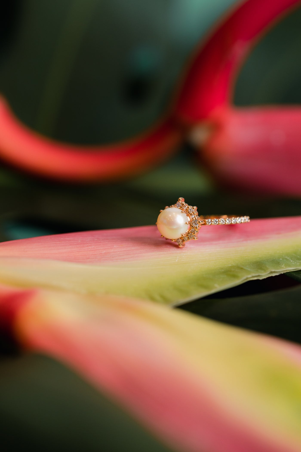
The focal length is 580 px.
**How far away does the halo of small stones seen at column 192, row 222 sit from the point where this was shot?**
approximately 139 millimetres

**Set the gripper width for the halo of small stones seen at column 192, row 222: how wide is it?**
approximately 11 millimetres

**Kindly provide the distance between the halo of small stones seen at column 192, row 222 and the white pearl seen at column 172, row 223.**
approximately 7 millimetres

